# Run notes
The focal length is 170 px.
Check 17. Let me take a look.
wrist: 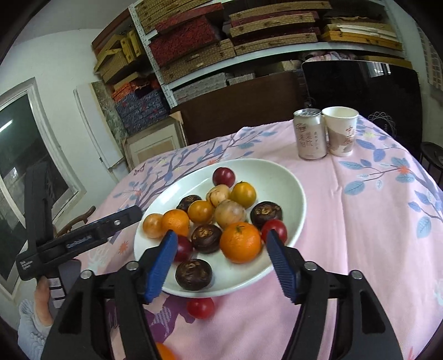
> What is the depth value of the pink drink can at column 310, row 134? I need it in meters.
around 0.267 metres
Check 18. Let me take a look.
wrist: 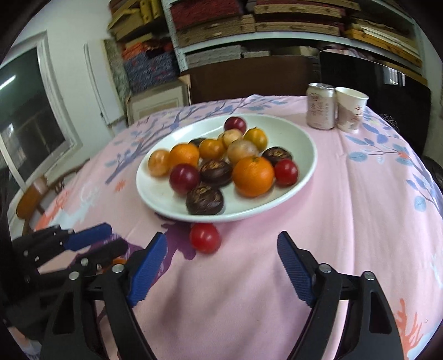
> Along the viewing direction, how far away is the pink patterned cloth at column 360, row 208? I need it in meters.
around 0.147 metres
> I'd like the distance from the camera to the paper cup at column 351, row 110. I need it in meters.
around 0.228 metres
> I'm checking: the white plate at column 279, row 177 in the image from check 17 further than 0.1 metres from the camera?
yes
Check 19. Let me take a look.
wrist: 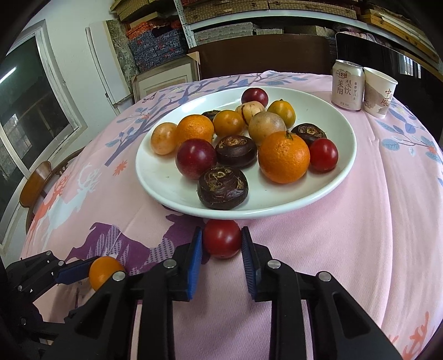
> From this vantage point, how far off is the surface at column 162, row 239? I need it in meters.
around 0.143 metres
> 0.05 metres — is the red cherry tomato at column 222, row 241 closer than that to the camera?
no
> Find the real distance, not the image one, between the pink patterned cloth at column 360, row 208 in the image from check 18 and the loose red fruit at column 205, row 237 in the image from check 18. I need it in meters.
around 0.174 metres
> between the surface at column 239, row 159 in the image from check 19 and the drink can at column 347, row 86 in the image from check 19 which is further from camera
the drink can at column 347, row 86 in the image from check 19
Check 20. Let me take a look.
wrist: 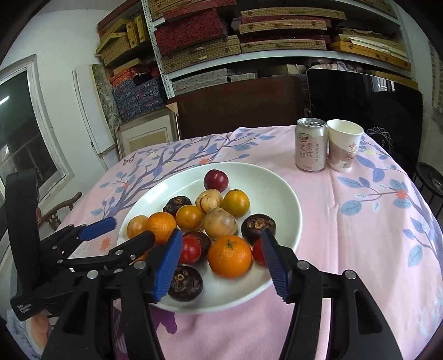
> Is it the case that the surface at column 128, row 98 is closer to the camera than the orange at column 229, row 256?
no
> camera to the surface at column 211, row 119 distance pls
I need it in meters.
around 1.058 metres
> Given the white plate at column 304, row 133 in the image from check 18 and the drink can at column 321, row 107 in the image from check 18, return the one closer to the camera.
the white plate
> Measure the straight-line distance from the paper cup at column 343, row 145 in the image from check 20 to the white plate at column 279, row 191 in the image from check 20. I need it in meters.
around 0.146 metres
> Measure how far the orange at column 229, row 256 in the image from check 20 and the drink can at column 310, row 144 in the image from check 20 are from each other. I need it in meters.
around 0.227 metres
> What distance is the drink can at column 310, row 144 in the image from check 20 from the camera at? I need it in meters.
around 0.258 metres
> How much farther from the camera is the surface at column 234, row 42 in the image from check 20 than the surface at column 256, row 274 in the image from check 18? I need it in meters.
0.604 metres
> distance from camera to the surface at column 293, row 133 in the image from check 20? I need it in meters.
around 0.425 metres
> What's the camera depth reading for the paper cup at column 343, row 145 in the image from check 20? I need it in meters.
around 0.229 metres
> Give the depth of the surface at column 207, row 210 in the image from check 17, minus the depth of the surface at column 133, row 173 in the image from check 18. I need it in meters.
-0.061 metres
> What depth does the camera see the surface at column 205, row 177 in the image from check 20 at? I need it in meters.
around 0.280 metres
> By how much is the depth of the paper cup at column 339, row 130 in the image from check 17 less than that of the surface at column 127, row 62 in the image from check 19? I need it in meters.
0.771 metres
